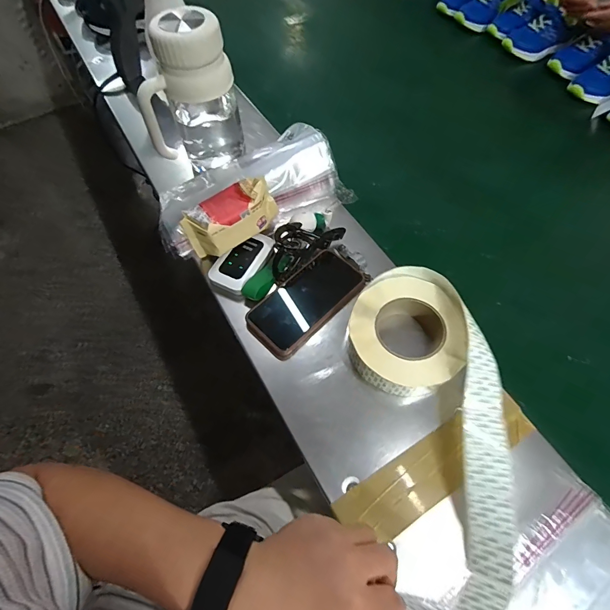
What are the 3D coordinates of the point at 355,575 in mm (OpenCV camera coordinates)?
(33, 174, 238)

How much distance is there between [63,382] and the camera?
1.179m

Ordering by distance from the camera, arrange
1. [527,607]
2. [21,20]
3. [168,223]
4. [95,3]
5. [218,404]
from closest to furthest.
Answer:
[527,607] < [168,223] < [95,3] < [218,404] < [21,20]

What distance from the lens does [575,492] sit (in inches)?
14.99

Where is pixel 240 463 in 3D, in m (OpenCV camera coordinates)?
(-0.183, 0.452, 1.051)

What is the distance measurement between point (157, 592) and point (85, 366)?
3.809ft

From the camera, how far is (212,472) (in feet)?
3.460

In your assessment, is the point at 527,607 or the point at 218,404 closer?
the point at 527,607

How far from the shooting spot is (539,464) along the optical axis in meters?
0.401

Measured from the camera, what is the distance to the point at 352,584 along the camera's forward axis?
0.232m

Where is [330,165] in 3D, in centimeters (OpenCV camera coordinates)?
(3.7, -20.9, 55.1)

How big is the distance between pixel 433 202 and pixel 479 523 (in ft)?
1.511

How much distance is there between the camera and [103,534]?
0.865ft

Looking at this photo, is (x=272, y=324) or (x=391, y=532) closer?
(x=391, y=532)

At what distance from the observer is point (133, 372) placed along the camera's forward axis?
1.194m

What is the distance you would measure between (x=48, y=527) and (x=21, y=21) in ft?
7.458

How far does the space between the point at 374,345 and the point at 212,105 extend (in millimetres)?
459

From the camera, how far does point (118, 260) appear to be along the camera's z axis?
55.58 inches

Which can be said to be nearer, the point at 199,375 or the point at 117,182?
the point at 199,375

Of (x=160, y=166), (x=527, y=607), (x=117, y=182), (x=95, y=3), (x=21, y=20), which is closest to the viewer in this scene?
(x=527, y=607)

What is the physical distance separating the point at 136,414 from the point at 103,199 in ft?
2.953

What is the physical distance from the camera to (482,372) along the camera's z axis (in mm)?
385

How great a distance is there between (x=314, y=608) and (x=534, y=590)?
248 mm
